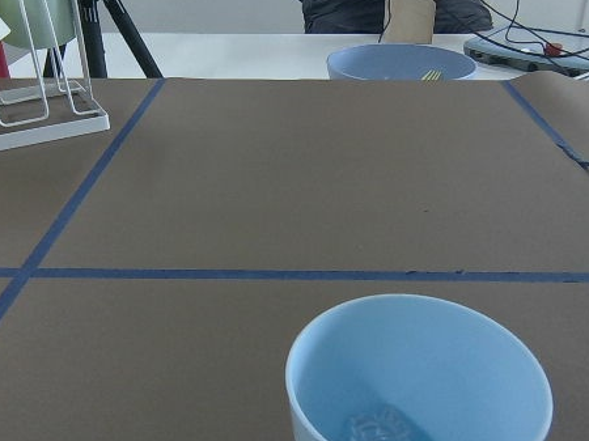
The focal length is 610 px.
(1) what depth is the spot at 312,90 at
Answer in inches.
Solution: approximately 26.6 in
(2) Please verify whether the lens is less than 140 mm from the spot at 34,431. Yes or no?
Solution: no
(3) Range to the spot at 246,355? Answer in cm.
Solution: approximately 30.8 cm
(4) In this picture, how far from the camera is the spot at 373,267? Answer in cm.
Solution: approximately 37.7 cm
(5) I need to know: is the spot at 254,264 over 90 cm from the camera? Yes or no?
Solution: no
